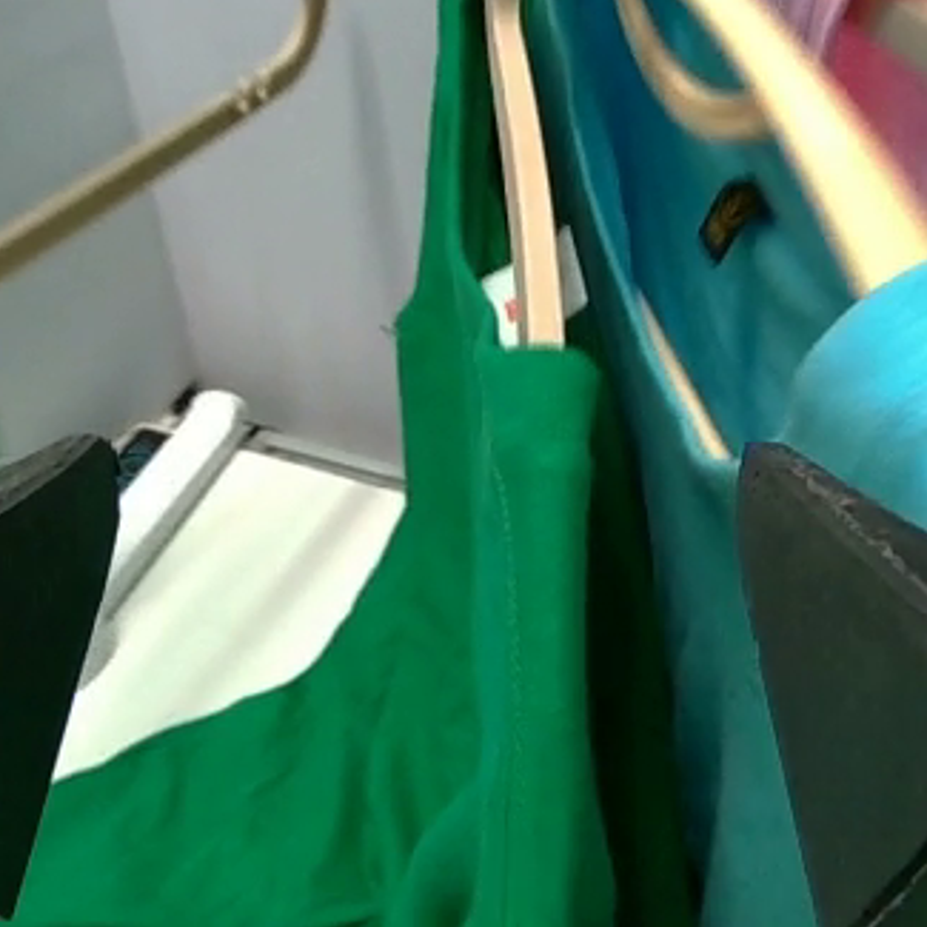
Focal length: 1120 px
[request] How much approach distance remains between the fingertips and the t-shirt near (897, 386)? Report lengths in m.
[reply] Roughly 0.018 m
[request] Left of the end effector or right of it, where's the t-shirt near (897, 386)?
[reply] Right
